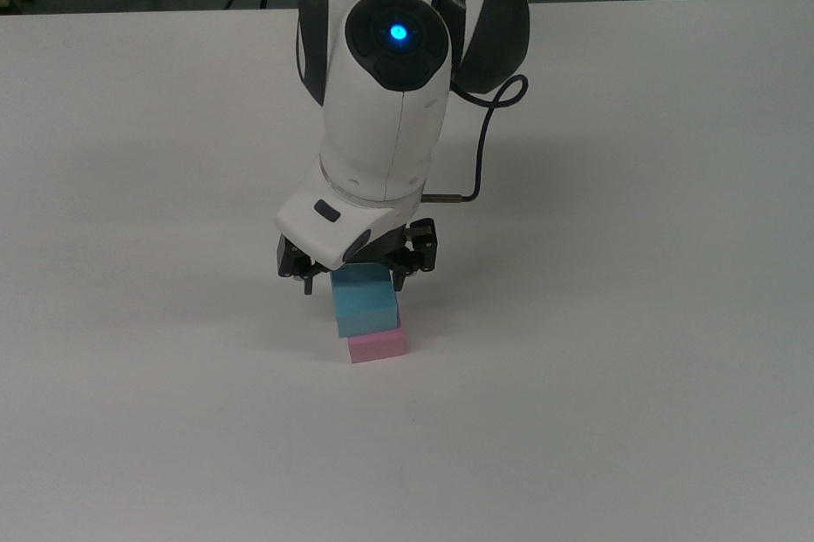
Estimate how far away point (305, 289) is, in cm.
77.3
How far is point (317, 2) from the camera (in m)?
0.556
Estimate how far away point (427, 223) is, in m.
0.729
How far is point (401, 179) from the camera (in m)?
0.578
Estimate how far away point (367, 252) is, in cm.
67.1
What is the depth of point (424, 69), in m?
0.497
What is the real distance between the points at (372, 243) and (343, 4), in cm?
20.2
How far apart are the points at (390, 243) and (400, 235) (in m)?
0.013
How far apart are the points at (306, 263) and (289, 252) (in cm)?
4.9
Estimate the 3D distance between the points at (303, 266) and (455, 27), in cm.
27.9
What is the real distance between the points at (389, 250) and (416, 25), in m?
0.228
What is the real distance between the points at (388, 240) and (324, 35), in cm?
18.5
